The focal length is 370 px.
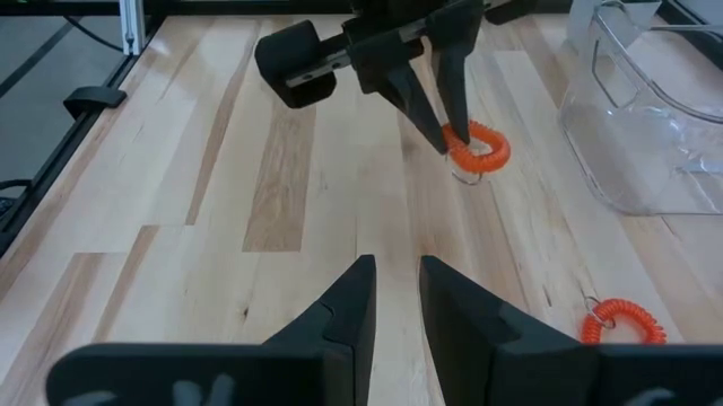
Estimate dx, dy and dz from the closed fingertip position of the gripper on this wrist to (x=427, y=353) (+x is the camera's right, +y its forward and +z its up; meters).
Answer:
(0.031, 0.127, -0.077)

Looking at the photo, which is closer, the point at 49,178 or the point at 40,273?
the point at 40,273

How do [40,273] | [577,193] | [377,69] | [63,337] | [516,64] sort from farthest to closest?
[516,64] → [577,193] → [40,273] → [63,337] → [377,69]

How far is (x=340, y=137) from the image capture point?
0.37 meters

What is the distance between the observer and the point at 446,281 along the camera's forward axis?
0.281 ft

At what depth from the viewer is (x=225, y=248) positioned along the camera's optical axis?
0.936ft

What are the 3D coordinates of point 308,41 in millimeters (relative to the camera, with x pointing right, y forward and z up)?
(-33, 221, 100)

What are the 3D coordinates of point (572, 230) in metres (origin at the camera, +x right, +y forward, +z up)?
(0.170, 0.296, -0.020)

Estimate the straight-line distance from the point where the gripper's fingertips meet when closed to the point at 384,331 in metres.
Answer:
0.15

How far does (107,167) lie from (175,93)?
0.12 m

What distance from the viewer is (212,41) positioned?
48.5 cm

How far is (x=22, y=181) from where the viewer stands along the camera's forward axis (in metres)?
0.32

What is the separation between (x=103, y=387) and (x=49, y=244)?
33.5 cm

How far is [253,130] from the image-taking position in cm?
37.3

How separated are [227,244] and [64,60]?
41.0 centimetres

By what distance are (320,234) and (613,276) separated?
0.737 ft

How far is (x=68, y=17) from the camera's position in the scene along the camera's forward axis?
0.54m

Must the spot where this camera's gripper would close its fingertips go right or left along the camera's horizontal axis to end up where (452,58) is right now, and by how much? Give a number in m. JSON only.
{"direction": "right", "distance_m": 0.044}

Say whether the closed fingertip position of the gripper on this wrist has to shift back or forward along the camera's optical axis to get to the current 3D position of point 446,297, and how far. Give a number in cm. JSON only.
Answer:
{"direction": "back", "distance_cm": 2.9}

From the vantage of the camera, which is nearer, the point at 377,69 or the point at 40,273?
the point at 377,69

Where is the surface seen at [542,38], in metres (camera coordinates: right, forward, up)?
(0.243, 0.491, 0.226)

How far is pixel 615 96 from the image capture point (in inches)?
11.11

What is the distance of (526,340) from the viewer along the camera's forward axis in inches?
2.32

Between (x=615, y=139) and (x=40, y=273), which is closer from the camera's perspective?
(x=40, y=273)

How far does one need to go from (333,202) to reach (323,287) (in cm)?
7.9

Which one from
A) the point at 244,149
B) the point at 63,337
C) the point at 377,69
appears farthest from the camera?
the point at 244,149

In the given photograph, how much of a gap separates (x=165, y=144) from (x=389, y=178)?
223mm
